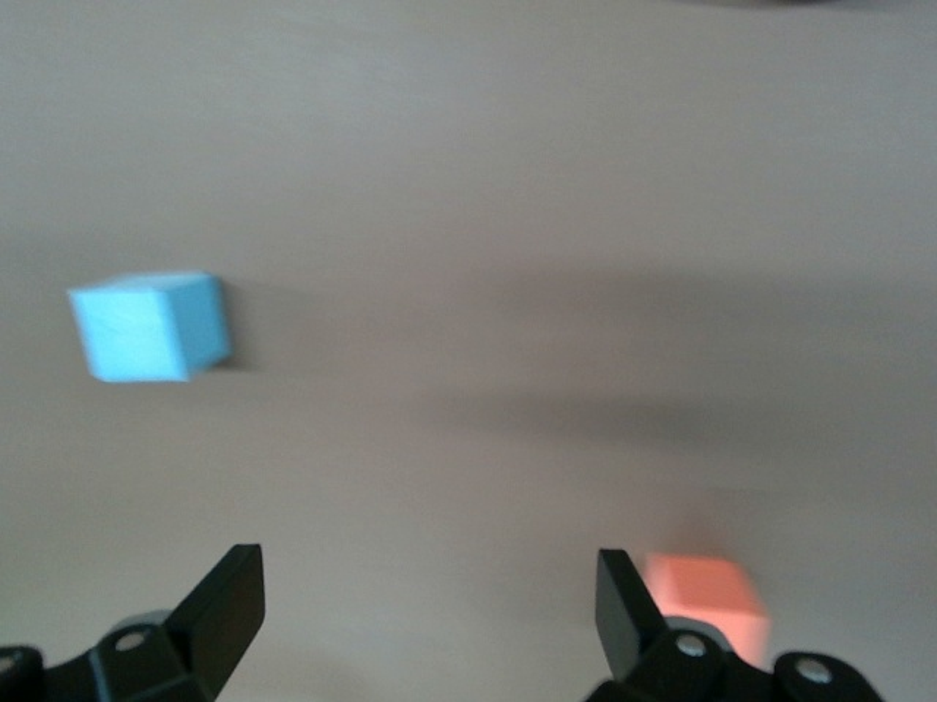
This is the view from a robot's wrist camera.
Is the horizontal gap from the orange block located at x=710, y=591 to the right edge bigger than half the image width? No.
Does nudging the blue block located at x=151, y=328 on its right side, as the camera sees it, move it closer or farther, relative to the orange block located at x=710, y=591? Farther.
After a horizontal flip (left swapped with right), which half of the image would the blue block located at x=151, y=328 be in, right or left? Right.
